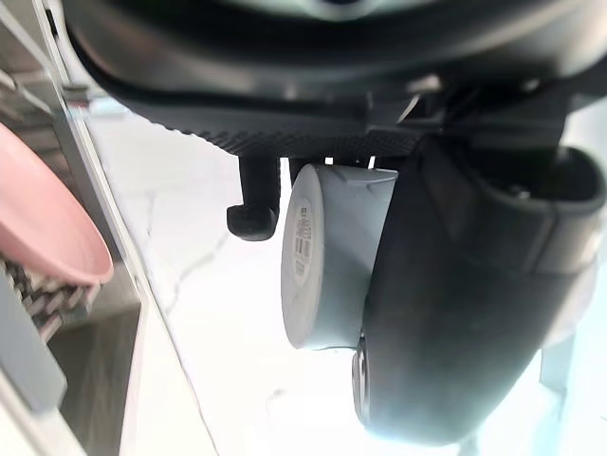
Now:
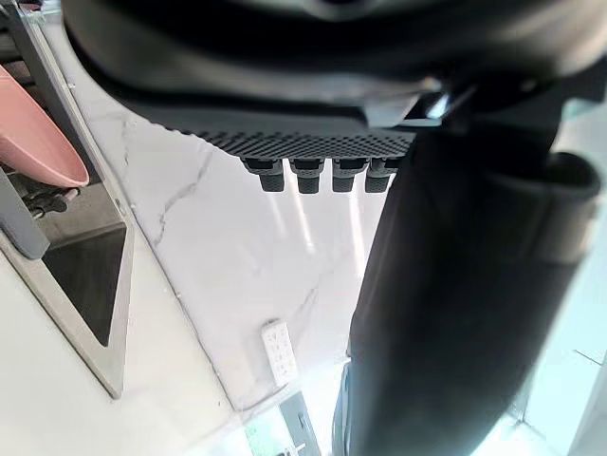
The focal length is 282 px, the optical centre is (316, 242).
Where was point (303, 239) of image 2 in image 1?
hidden
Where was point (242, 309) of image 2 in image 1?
[250, 382]
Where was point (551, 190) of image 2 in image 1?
on the gripper
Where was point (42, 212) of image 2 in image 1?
[61, 309]
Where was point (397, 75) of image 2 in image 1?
on the gripper
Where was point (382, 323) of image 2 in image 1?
on the gripper
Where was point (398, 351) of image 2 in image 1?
on the gripper
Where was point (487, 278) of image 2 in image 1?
on the gripper
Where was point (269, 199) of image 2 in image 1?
hidden
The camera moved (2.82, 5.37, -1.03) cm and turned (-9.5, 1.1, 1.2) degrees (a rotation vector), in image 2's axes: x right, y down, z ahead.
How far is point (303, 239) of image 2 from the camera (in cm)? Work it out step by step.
Same point in image 1: hidden, so can't triangulate
Depth ≈ 81.9 cm
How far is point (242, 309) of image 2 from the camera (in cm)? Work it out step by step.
Same point in image 1: (250, 382)
Lens distortion: small
Corrected for the turn = (250, 382) rotated by (9.5, -1.1, -1.2) degrees = (251, 329)
Shift in y = 329 - 309 = 20 px
Pixels from centre = 329 - 242 = 87 px
Depth = (focal length * move down - pixels from centre * move ahead) / shift = (282 * 5.37 - 87 * (-1.03)) / 20 = (1514.34 - (-89.61)) / 20 = 1603.95 / 20 = 80.2 cm
